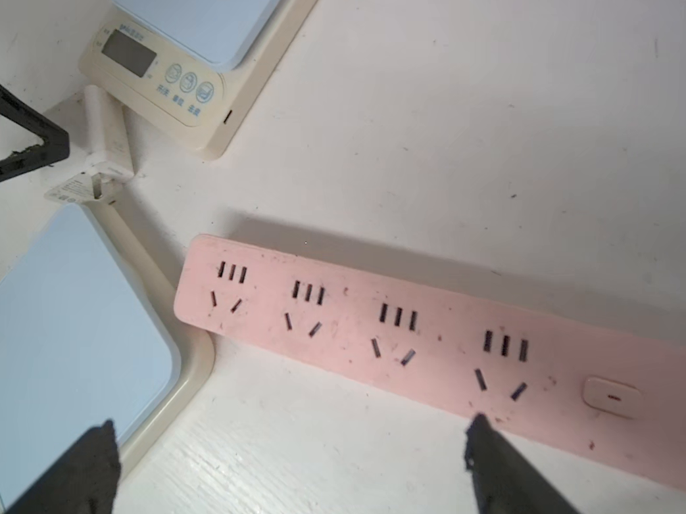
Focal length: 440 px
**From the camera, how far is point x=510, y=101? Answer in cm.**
Estimated at 22.8 centimetres.

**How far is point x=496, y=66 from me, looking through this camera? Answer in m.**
I'd estimate 0.232 metres.

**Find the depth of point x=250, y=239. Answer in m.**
Roughly 0.252 metres from the viewpoint.

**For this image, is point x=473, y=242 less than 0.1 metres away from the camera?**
no

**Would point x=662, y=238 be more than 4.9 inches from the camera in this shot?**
yes

